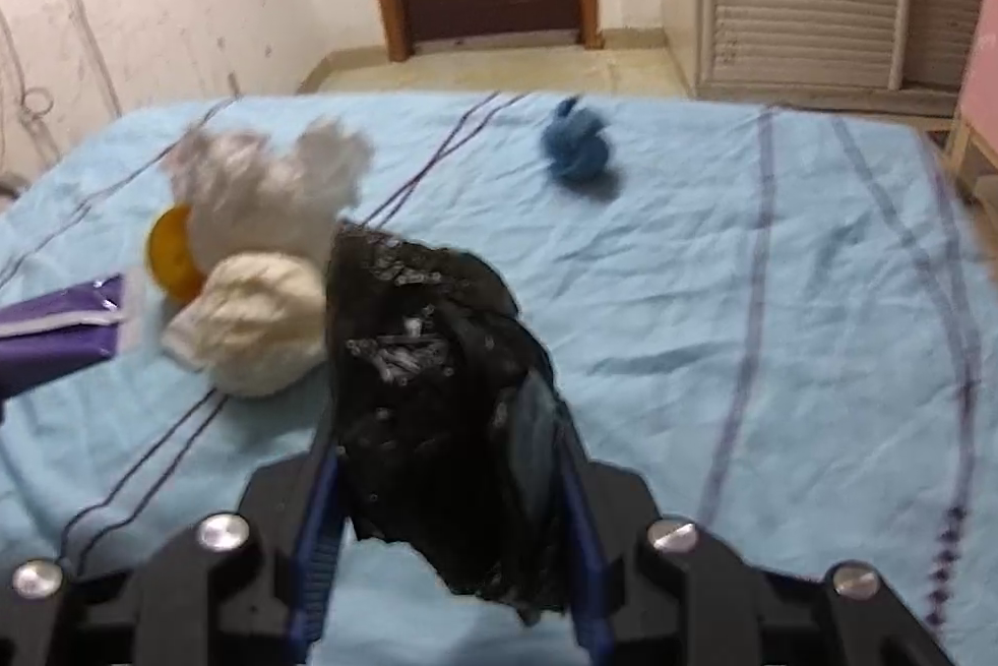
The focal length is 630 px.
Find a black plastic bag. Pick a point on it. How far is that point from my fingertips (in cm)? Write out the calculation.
Where the fingertips would meet: pixel (450, 442), depth ~ 12.9 cm
Black plastic bag: pixel (443, 388), depth ~ 9.4 cm
Forward = object depth - fingertip depth = 9.4 - 12.9 = -3.5 cm
Right of the fingertips ~ -0.1 cm
Down from the fingertips ~ -1.9 cm
Distance = sqrt(forward**2 + right**2 + down**2) = sqrt((-3.5)**2 + (-0.1)**2 + (-1.9)**2) = 4.0 cm
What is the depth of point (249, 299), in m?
0.20
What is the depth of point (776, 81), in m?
1.80
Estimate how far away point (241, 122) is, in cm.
40.6
